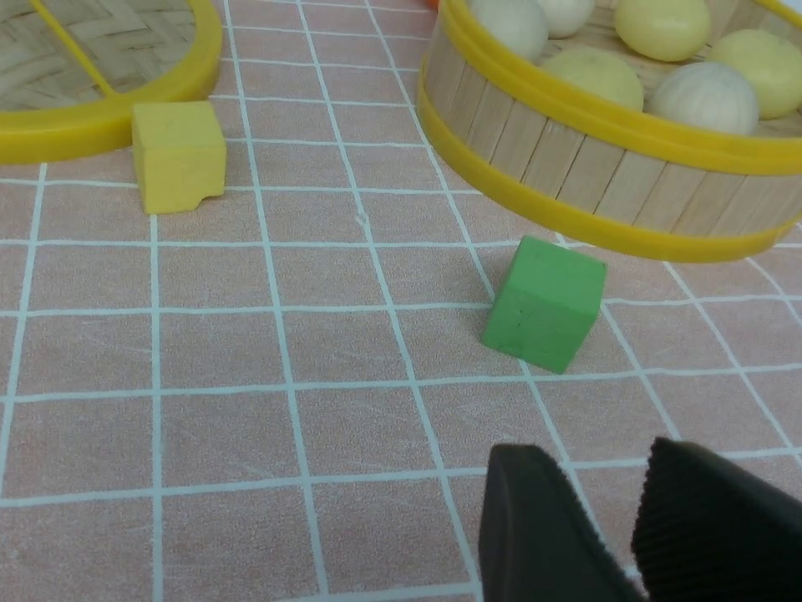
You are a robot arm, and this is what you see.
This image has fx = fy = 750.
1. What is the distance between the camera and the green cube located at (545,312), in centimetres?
30.2 cm
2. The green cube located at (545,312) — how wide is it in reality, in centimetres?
3.8 cm
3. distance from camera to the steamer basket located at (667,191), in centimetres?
35.7 cm
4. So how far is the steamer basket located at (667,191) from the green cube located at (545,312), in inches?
4.3 in
